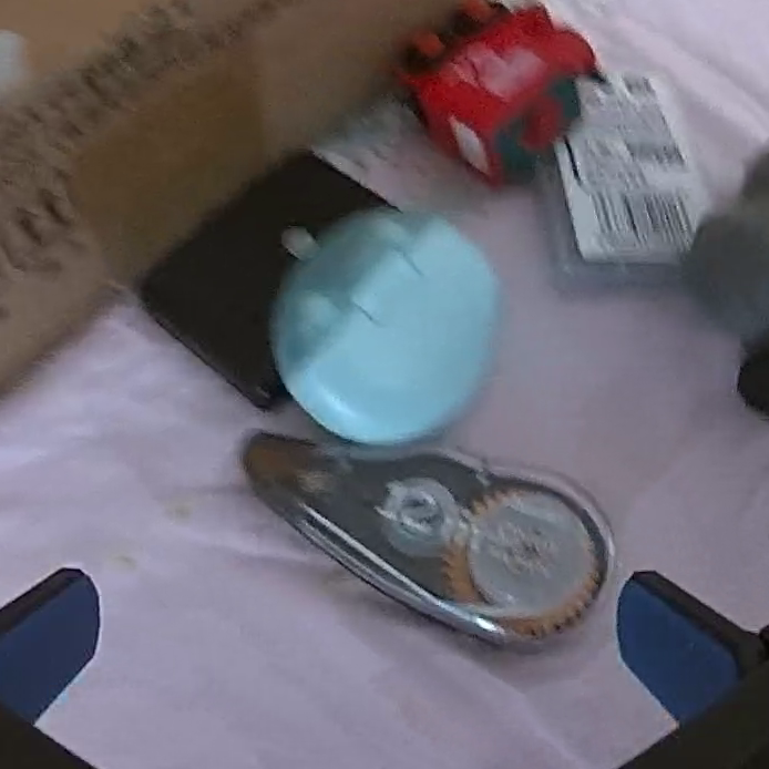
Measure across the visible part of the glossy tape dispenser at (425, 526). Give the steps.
True size ≈ 3.6 cm
Opposite edges: (404, 607), (445, 451)
Apparent size = sqrt((445 - 404)^2 + (607 - 451)^2) = 161 px
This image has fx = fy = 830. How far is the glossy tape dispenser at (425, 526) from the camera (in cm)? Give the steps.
Distance = focal length * true size / apparent size = 830 * 3.6 / 161 = 18.6 cm
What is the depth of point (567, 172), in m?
0.23
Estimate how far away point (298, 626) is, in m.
0.18
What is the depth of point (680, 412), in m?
0.20
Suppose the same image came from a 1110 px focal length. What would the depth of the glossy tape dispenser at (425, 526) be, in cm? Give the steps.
Distance = focal length * true size / apparent size = 1110 * 3.6 / 161 = 24.8 cm
